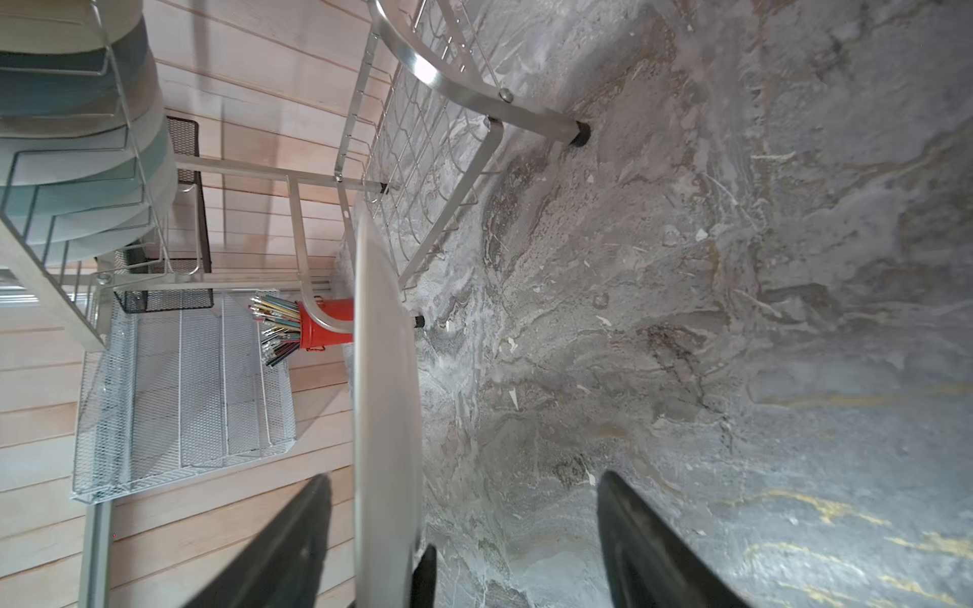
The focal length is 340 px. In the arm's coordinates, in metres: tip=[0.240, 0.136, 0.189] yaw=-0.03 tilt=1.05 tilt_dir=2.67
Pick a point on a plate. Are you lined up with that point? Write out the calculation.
Plate: pixel (62, 159)
Spot straight below the gripper: (724, 376)
Gap right in the picture ≈ -0.224 m
Gap up in the picture ≈ 0.118 m
Picture right, in the arm's axes = (cos(yaw), sin(yaw)) = (cos(-0.03), sin(-0.03)) = (1.000, -0.030)
Picture up, in the arm's axes = (-sin(yaw), cos(yaw)) = (0.030, 1.000)
Move = gap right · picture right + gap up · picture up = -0.224 · (1.000, -0.030) + 0.118 · (0.030, 1.000) = (-0.220, 0.125) m
New position = tip + move = (0.240, 0.136) + (-0.220, 0.125) = (0.020, 0.261) m
Distance to move = √((-0.220)² + 0.125²) = 0.253 m
Lined up (within 0.02 m)? 0.253 ≥ 0.02, so no
